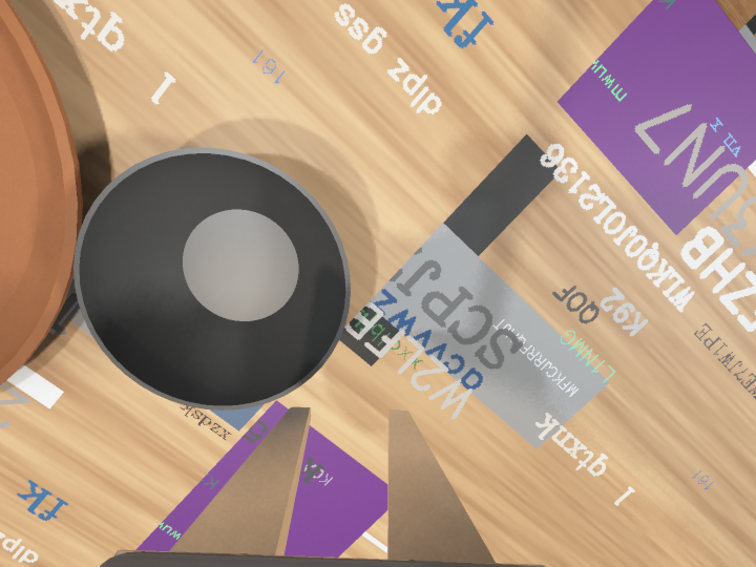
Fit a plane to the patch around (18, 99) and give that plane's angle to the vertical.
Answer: about 73 degrees
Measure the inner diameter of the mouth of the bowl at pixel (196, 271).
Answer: about 4.0 in
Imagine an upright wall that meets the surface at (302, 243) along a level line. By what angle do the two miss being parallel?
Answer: about 38 degrees
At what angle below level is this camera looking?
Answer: about 76 degrees
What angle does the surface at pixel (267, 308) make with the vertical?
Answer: about 90 degrees
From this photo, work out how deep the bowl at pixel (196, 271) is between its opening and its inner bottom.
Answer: about 1.6 in
